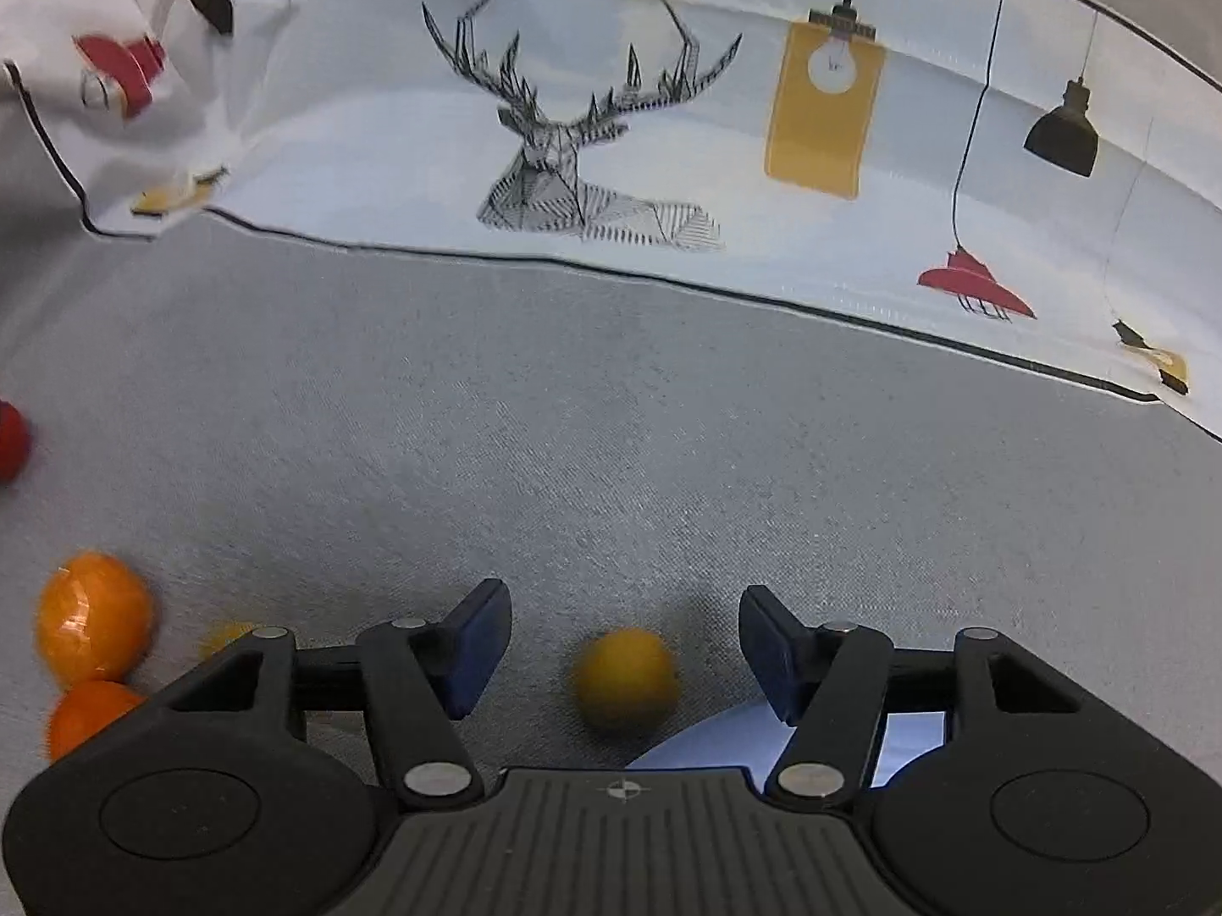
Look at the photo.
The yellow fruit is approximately 27 mm in width.
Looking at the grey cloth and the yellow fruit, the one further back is the grey cloth.
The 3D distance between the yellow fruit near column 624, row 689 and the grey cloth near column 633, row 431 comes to 95 mm.
